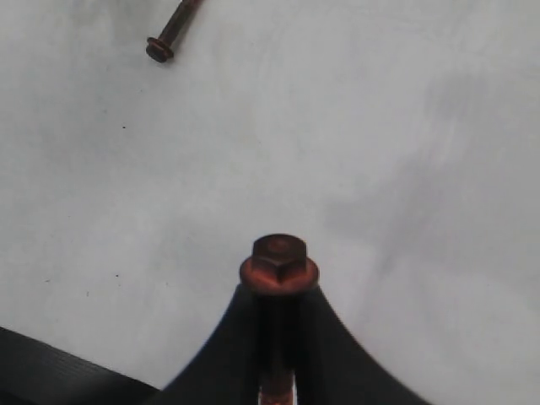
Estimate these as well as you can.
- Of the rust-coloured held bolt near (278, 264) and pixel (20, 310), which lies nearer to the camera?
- The rust-coloured held bolt near (278, 264).
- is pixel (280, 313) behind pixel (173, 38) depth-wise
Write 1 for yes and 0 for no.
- 0
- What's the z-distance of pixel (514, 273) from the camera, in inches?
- 11.4 inches.
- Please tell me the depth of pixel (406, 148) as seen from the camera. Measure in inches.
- 11.8 inches.
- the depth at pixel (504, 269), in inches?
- 11.4 inches.
